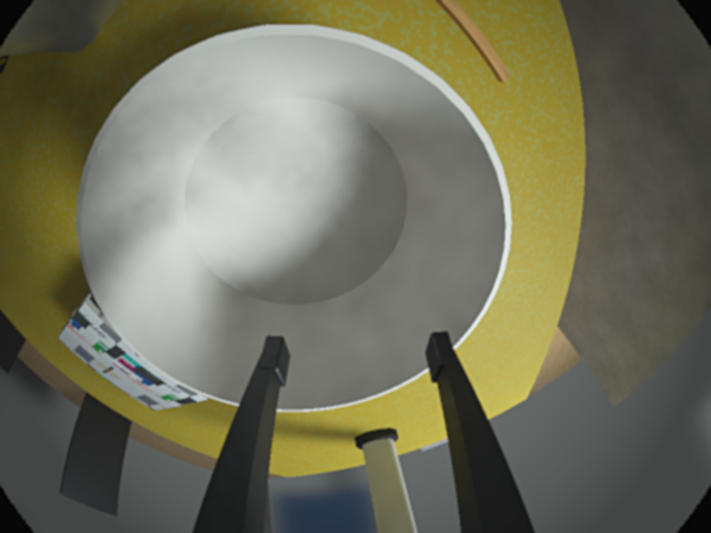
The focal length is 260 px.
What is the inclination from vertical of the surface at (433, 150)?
10°
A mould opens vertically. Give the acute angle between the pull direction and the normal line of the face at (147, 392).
0°
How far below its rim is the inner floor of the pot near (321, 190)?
85 millimetres
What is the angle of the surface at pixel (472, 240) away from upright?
5°
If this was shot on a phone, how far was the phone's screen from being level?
37°
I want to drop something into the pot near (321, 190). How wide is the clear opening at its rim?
182 millimetres
